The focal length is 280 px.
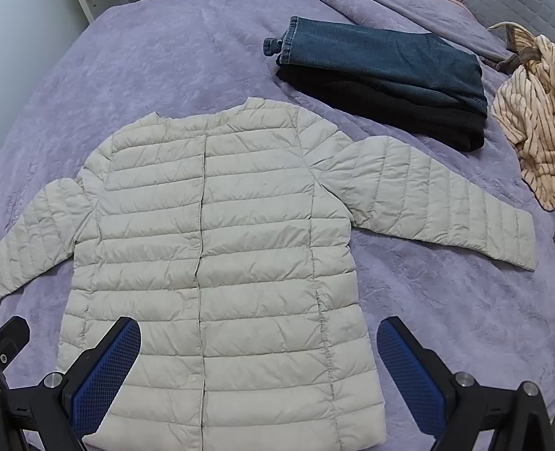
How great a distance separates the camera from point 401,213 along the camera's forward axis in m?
0.366

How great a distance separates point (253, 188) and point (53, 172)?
453mm

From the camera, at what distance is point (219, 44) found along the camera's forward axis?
2.070 feet

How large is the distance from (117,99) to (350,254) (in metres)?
0.629

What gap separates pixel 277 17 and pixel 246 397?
0.966 m

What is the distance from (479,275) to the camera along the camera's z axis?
1.116ft

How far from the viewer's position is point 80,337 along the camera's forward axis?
0.939ft

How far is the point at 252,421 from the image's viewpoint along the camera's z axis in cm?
24.3

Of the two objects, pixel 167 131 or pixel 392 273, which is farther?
pixel 167 131

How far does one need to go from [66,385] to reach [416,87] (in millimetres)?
611

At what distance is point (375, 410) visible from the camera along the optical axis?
0.249 meters

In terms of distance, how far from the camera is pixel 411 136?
1.527 feet

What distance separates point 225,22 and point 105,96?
446mm

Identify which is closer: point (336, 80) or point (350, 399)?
point (350, 399)

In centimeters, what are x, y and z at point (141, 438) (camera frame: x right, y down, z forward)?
(-14.6, 23.4, 21.5)

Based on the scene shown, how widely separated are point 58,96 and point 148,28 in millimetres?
423

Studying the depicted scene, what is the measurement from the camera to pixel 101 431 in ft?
0.700

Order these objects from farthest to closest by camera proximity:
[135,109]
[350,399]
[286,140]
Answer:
[135,109] > [286,140] > [350,399]

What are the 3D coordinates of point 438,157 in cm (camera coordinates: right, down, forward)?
(29.5, -12.7, 44.2)

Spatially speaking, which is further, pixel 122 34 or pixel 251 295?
pixel 122 34

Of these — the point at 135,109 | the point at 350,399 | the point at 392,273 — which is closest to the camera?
the point at 350,399

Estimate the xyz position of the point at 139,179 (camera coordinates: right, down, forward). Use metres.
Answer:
(-0.216, -0.075, 0.402)

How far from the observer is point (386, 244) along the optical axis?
0.367 metres
